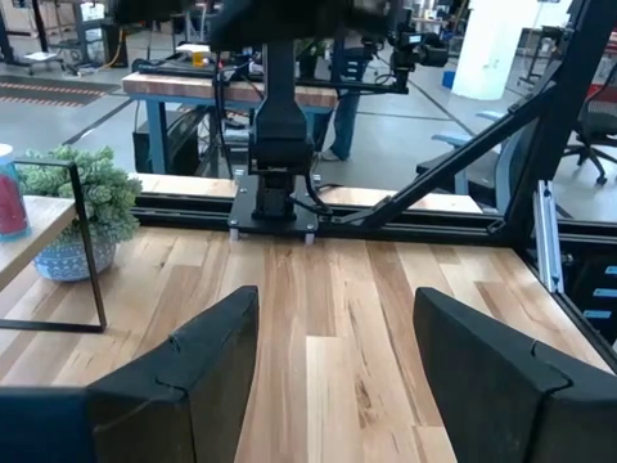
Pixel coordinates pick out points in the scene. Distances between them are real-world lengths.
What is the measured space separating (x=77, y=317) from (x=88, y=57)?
5.683 meters

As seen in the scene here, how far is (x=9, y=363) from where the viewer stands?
374mm

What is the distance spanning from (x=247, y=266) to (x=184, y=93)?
1.218m

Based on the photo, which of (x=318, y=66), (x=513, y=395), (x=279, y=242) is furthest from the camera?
(x=318, y=66)

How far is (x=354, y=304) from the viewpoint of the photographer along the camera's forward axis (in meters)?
0.487

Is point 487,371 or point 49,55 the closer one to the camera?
point 487,371

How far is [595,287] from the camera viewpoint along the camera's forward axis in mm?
646

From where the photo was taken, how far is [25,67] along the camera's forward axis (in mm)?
4959

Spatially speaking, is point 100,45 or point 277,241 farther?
point 100,45

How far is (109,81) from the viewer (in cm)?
475.2

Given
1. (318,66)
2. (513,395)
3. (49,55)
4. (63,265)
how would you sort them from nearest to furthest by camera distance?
(513,395), (63,265), (318,66), (49,55)

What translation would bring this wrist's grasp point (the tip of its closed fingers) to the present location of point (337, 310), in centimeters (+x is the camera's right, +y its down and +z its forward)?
(2.3, 7.0, 36.6)

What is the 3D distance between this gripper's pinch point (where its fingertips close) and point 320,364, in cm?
31.4

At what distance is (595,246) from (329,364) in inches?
18.57

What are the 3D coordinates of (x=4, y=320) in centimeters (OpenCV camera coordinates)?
(-30.7, 9.0, 41.4)

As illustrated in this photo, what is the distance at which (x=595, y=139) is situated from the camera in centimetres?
336.9

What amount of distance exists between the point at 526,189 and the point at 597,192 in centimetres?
306.9

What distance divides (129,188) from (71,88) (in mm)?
4726

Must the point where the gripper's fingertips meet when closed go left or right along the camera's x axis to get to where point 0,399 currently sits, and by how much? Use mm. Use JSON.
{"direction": "left", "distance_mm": 35}

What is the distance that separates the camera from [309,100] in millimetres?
1648

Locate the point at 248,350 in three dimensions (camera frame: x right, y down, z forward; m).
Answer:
(-0.013, 0.026, 0.090)

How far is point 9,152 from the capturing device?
0.899 feet

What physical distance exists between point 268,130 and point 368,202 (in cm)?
27.2

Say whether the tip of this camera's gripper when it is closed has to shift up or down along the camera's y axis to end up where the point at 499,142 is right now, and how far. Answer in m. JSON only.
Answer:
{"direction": "up", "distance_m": 0.136}

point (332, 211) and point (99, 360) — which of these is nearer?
point (99, 360)

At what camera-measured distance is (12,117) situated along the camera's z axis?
134.31 inches

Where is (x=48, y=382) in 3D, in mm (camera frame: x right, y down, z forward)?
(-228, 132, 360)
